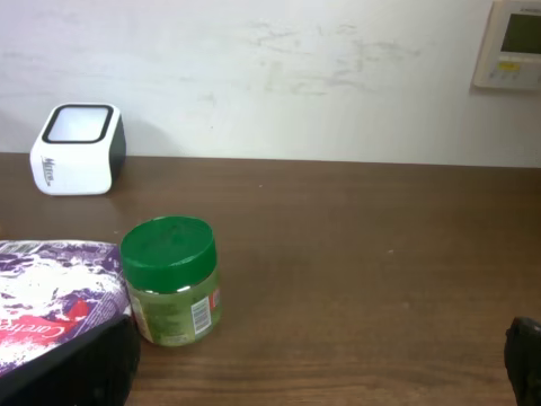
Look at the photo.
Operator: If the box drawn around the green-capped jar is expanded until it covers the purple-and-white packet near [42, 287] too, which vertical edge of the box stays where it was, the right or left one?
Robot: right
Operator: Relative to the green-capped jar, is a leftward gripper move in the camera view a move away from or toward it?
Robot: toward
